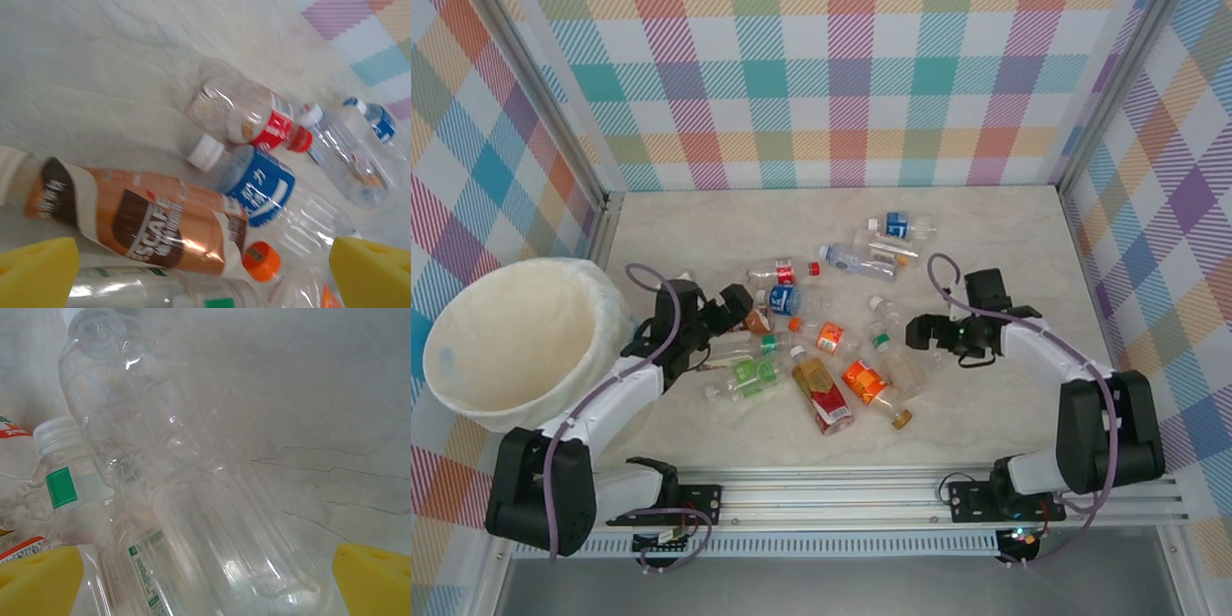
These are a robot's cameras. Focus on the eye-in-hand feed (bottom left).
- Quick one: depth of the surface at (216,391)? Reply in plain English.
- The camera sees the surface at (216,391) at a depth of 14.3 cm.
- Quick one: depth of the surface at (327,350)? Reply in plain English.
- The camera sees the surface at (327,350) at a depth of 11.8 cm.
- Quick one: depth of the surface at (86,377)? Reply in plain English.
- The camera sees the surface at (86,377) at a depth of 18.5 cm.
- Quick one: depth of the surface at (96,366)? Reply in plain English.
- The camera sees the surface at (96,366) at a depth of 18.0 cm.
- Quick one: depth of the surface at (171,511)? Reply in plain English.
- The camera sees the surface at (171,511) at a depth of 16.1 cm.
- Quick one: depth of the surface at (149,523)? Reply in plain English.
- The camera sees the surface at (149,523) at a depth of 16.9 cm.
